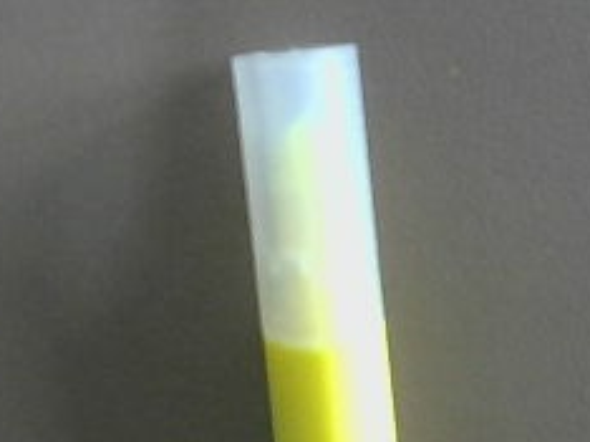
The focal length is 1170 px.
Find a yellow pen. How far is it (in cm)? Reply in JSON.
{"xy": [298, 99], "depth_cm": 14.3}
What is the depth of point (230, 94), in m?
0.15
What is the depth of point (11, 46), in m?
0.15
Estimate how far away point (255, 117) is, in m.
0.14
